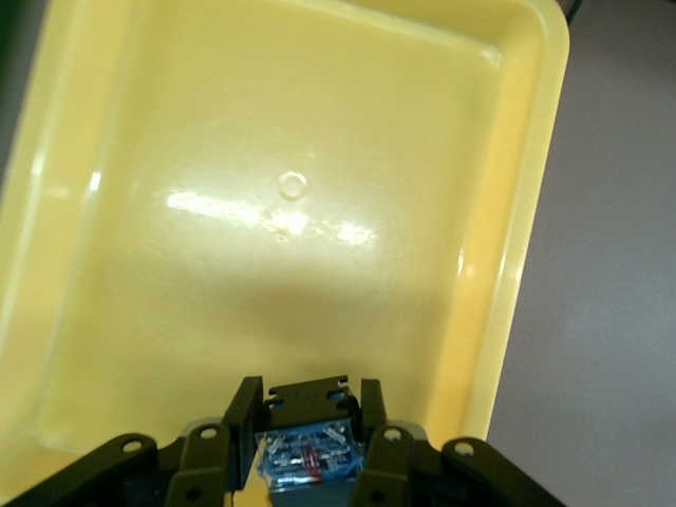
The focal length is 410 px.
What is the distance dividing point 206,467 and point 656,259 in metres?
0.29

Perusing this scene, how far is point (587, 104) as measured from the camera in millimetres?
257

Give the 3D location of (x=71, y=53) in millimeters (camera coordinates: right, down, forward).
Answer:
(-133, -100, 200)

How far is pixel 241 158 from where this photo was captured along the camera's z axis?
9.17 inches

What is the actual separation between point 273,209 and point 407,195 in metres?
0.08

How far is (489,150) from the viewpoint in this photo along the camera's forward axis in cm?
24.3

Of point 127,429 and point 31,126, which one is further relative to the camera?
point 127,429

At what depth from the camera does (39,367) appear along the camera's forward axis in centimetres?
21.8

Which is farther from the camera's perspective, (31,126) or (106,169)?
(106,169)

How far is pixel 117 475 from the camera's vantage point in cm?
9.9

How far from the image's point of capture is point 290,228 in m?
0.24

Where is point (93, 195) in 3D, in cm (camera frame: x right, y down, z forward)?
(-13.7, -3.3, 22.4)

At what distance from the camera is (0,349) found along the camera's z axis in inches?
7.85

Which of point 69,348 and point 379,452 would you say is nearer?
point 379,452

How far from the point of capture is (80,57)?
0.671 ft

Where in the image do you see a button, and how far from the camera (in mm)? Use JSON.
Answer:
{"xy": [306, 444], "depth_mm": 139}

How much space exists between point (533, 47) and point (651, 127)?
4.06 inches

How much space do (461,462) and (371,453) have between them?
0.02 meters
